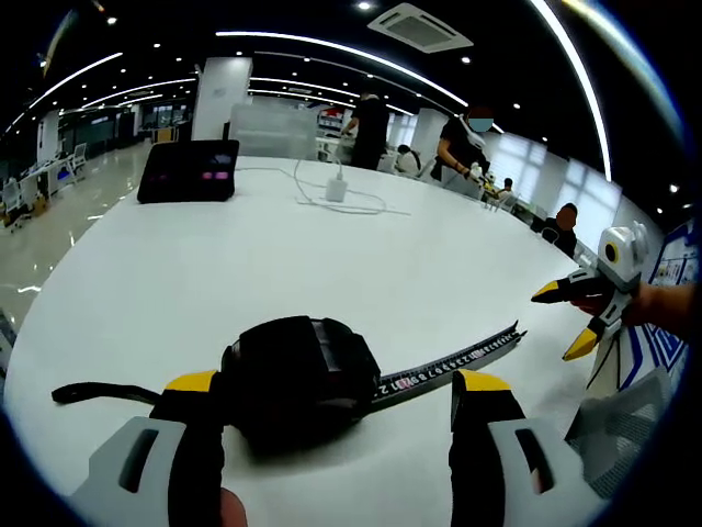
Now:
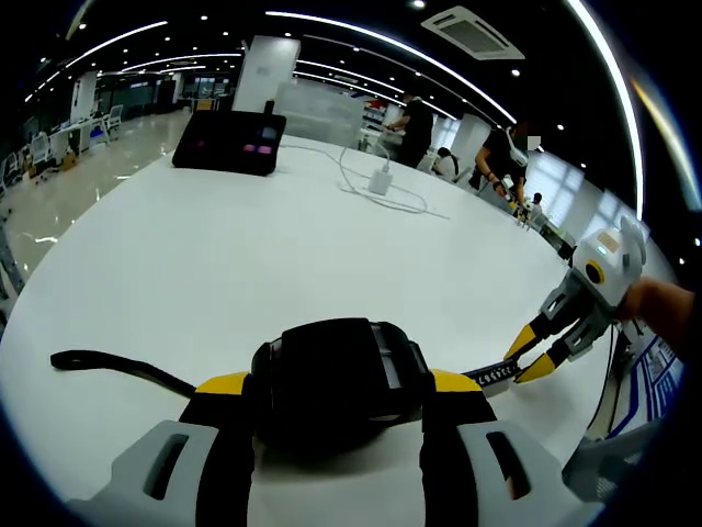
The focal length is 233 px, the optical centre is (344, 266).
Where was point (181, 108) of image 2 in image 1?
[142, 140]
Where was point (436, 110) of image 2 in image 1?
[392, 109]
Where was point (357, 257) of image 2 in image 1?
[316, 265]
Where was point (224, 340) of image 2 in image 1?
[200, 358]
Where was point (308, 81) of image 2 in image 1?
[263, 98]
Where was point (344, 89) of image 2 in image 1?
[300, 101]
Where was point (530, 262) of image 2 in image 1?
[499, 242]
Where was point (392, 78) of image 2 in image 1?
[345, 83]
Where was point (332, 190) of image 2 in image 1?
[290, 204]
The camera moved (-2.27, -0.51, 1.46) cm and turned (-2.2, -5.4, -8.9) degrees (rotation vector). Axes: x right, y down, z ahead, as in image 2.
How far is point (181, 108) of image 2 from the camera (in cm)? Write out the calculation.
Match in image 1: (142, 140)
Lens distortion: too large to triangulate
Depth by eye ≈ 338.5 cm
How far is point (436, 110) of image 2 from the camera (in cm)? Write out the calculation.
Match in image 1: (392, 109)
Lens distortion: too large to triangulate
Depth by eye ≈ 502.2 cm
